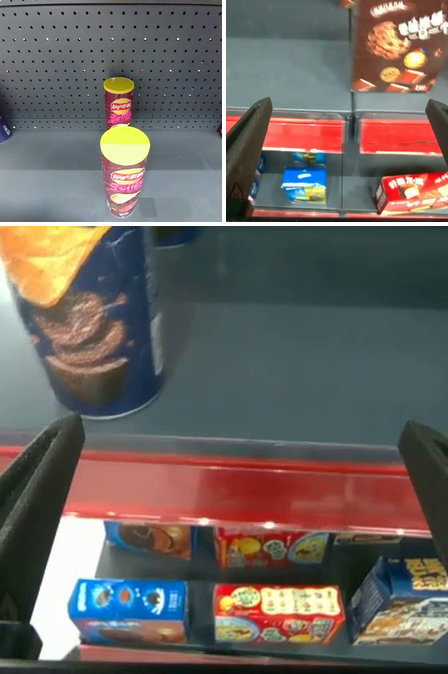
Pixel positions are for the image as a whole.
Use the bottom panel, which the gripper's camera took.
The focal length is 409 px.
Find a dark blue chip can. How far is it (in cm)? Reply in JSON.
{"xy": [96, 332], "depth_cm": 17.9}
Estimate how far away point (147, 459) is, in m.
0.206
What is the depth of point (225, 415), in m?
0.216
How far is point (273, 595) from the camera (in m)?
0.473
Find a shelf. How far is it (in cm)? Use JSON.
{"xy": [334, 363], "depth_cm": 24.4}
